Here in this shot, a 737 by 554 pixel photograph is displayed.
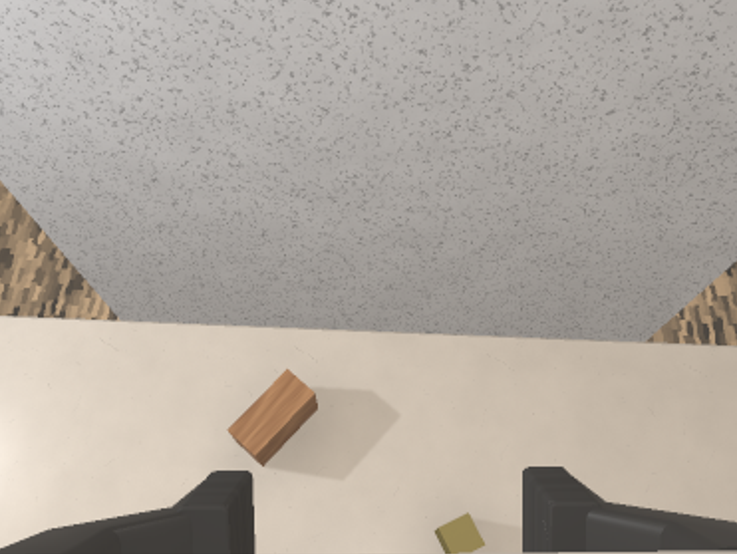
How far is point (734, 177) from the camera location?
689 mm

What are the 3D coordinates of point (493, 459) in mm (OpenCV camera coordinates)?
(94, 138, 455)

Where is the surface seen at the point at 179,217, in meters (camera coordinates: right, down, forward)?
(-0.241, -0.073, 0.801)

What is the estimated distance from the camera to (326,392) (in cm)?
47.8

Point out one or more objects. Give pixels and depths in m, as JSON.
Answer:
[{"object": "block", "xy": [275, 417], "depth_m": 0.427}]

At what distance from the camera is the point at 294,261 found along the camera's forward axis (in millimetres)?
889

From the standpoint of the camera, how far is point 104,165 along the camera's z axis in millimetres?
714

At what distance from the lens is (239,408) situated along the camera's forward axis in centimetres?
47.1

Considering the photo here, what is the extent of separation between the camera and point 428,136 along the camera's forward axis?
650 mm

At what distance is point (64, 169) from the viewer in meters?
0.724

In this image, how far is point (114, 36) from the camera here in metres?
0.556
